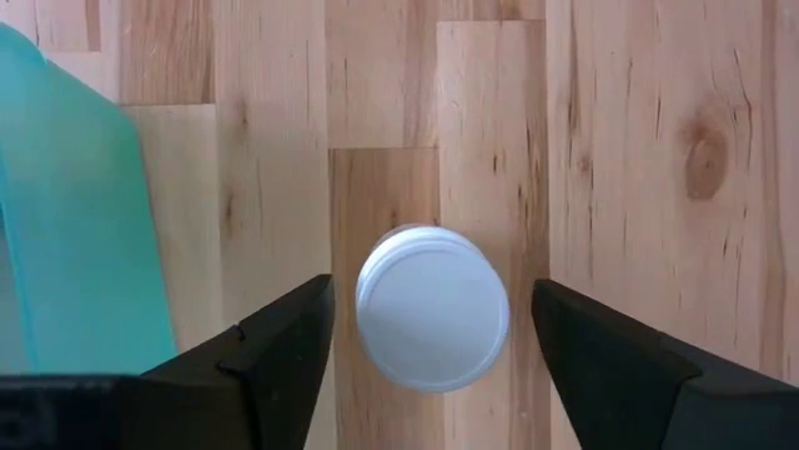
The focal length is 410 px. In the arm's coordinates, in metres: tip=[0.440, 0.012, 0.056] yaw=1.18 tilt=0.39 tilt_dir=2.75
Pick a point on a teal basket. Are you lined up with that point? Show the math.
Teal basket: pixel (84, 308)
Spot straight below the gripper: (439, 299)
Error right in the image: about -0.103 m
Error up in the image: about -0.004 m
Image right, in the arm's axes = (cos(yaw), sin(yaw)) = (cos(1.18), sin(1.18)) = (0.381, 0.925)
Image up, in the arm's axes = (-sin(yaw), cos(yaw)) = (-0.925, 0.381)
Move = error right * image right + error up * image up = -0.103 * (0.381, 0.925) + (-0.004) * (-0.925, 0.381) = (-0.036, -0.097) m
New position = tip + move = (0.440, 0.012) + (-0.036, -0.097) = (0.404, -0.085) m
Distance to move = sqrt((-0.036)^2 + (-0.097)^2) = 0.103 m
Lined up (within 0.02 m)? 0.103 >= 0.02, so no
